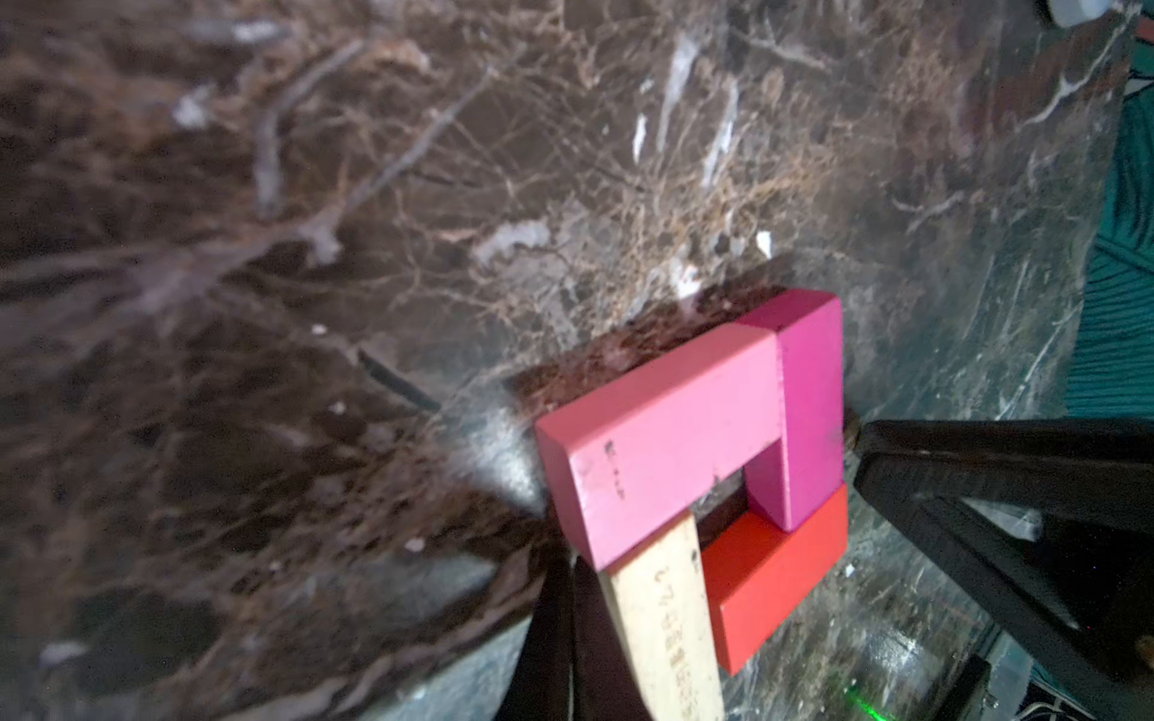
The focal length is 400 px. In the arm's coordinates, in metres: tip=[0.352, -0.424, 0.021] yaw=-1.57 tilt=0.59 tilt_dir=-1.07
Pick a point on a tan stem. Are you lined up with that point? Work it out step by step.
Tan stem: pixel (669, 624)
Where the gripper would land: (561, 572)
Error right in the picture ≈ 0.022 m
Error up in the picture ≈ -0.012 m
Picture right, in the arm's axes = (cos(yaw), sin(yaw)) = (cos(-1.57), sin(-1.57)) = (0.001, -1.000)
Picture up, in the arm's axes = (-sin(yaw), cos(yaw)) = (1.000, 0.001)
Move = error right × picture right + error up × picture up = 0.022 × (0.001, -1.000) + (-0.012) × (1.000, 0.001) = (-0.012, -0.022) m
Target = tip + move = (0.352, -0.424) + (-0.012, -0.022) = (0.340, -0.446) m
Distance to move = √((-0.012)² + (-0.022)²) = 0.025 m
Lined up (within 0.02 m)? 0.025 ≥ 0.02, so no
